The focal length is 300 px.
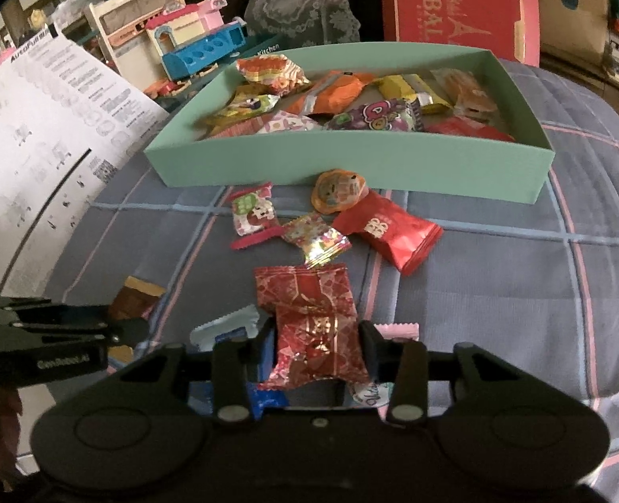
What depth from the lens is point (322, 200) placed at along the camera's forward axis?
9.21 inches

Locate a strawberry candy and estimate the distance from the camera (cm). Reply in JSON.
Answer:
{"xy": [251, 214], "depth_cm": 23.6}

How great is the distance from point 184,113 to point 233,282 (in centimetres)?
24.0

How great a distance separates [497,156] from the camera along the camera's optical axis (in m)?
0.174

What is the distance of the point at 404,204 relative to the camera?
0.735 feet

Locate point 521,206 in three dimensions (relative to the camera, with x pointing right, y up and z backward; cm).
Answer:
(17.5, 3.8, -19.7)

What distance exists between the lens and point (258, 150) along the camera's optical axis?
0.237 metres

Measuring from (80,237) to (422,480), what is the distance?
17.31 inches

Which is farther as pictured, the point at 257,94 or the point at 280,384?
the point at 257,94

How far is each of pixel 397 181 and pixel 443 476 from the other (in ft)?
0.720

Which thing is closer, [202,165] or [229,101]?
[202,165]

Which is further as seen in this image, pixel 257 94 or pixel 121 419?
pixel 257 94

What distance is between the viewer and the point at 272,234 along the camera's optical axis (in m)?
0.226

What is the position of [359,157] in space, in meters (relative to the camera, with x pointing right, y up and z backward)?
(0.038, 0.072, -0.218)

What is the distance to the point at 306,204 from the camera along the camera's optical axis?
246 mm

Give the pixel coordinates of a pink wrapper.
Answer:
[399,332]

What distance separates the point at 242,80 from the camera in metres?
0.415

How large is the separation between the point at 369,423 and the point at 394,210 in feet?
0.560

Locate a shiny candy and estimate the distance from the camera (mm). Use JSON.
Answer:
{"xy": [317, 239], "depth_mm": 208}

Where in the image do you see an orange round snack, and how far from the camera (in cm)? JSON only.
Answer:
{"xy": [337, 188], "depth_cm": 22.5}

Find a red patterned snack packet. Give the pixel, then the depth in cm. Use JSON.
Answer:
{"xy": [311, 322], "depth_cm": 13.4}

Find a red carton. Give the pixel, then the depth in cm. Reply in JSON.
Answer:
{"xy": [459, 20], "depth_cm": 39.9}

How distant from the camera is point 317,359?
12.7 centimetres
